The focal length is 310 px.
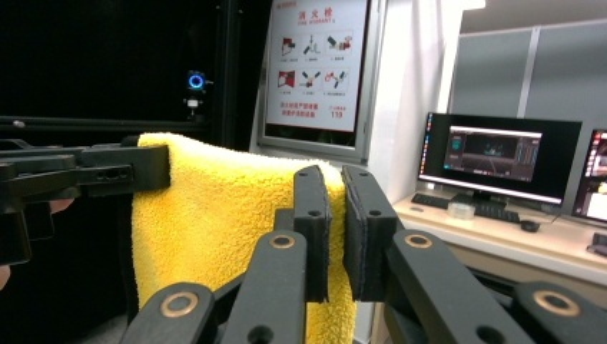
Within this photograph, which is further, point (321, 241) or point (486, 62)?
point (486, 62)

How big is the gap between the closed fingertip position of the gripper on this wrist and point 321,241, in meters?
0.034

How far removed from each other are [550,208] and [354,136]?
93.9 cm

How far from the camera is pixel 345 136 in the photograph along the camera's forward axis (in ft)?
4.503

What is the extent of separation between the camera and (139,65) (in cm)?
118.1

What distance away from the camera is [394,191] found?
1.394 m

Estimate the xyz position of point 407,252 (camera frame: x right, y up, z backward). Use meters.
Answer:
(0.023, -0.018, -0.069)

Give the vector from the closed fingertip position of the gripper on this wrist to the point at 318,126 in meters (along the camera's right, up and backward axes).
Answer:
(0.064, 0.214, -1.331)

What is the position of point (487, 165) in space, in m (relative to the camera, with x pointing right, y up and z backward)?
(0.868, 0.029, -1.456)

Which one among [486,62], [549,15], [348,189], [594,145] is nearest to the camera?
[348,189]

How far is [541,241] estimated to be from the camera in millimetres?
1094

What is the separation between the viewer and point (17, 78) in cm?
90.3

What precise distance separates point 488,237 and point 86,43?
1545 mm

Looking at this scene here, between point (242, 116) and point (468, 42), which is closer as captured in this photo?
point (242, 116)

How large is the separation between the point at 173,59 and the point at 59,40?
0.400 m

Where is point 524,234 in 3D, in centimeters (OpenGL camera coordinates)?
(83.1, -23.4, -115.6)

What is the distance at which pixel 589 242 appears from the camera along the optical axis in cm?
111.5

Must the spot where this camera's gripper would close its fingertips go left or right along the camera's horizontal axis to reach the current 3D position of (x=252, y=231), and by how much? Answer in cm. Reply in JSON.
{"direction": "left", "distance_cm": 3.1}

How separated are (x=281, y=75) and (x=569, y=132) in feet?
4.167

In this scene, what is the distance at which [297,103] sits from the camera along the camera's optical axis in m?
1.498

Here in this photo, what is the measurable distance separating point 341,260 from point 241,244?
0.059 m

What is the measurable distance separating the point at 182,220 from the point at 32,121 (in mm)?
1061

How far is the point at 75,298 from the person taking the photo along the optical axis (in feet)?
4.319

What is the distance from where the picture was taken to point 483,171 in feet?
4.820

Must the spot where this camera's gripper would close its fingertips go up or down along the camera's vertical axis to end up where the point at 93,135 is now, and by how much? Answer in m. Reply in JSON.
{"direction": "up", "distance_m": 0.136}

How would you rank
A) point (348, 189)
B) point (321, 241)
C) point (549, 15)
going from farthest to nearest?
point (549, 15)
point (348, 189)
point (321, 241)

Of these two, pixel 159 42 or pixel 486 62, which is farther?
pixel 486 62
